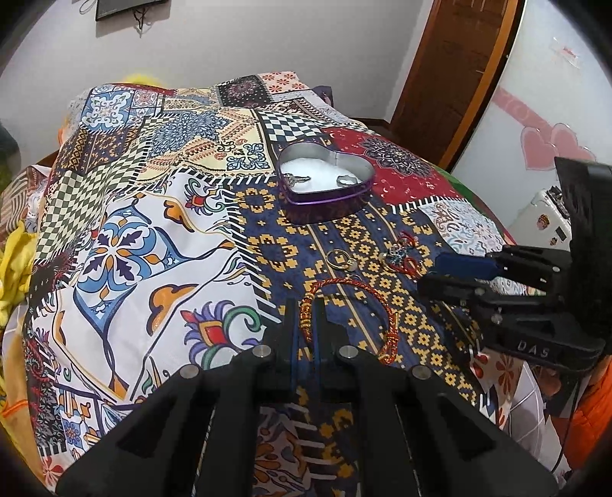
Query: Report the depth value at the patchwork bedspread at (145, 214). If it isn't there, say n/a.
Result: 0.16 m, roughly.
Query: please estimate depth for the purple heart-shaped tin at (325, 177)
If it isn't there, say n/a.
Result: Roughly 0.23 m from the viewpoint.
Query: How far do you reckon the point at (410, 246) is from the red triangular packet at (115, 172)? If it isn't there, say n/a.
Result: n/a
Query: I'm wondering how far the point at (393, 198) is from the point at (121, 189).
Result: Best guess: 0.29 m.
